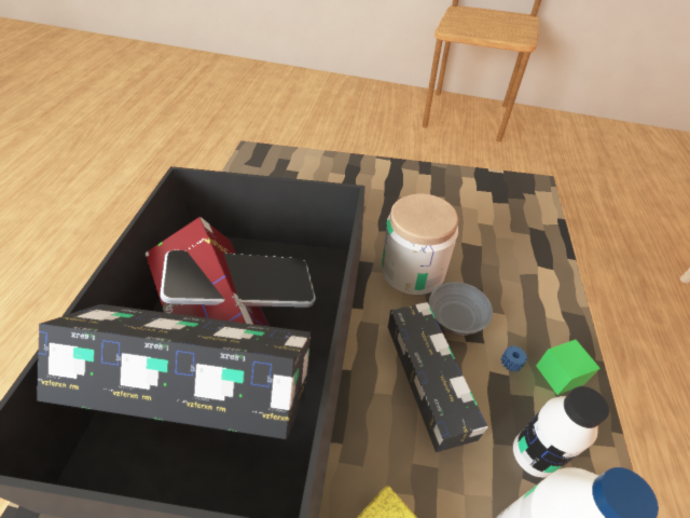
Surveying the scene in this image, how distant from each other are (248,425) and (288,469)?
0.121m

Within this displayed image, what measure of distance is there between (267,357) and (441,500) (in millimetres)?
232

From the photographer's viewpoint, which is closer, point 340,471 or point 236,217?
point 340,471

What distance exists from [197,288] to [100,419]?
17.7cm

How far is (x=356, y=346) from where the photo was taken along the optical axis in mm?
507

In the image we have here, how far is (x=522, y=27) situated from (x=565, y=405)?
2037 mm

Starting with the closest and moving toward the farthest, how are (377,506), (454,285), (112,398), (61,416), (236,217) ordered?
(112,398)
(377,506)
(61,416)
(454,285)
(236,217)

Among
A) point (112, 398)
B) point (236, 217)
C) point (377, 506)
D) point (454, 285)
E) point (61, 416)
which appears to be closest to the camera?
point (112, 398)

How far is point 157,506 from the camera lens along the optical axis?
0.935 feet

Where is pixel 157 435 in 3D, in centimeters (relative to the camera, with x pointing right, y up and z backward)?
(-19.4, -18.3, -43.0)

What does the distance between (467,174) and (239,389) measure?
584 millimetres

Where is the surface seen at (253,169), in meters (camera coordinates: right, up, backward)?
(-0.165, 0.161, -0.749)

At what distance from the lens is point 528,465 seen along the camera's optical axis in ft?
1.333

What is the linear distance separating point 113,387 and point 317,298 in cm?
27.3

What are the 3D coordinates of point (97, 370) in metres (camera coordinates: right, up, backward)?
(-0.195, -0.088, -0.327)

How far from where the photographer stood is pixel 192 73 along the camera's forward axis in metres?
2.555

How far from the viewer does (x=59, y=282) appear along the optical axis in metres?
1.439

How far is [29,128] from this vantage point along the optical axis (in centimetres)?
210.2

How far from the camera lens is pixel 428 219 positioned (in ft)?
1.649

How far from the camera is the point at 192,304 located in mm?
434

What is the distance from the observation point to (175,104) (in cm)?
229.7

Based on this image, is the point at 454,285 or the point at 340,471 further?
the point at 454,285
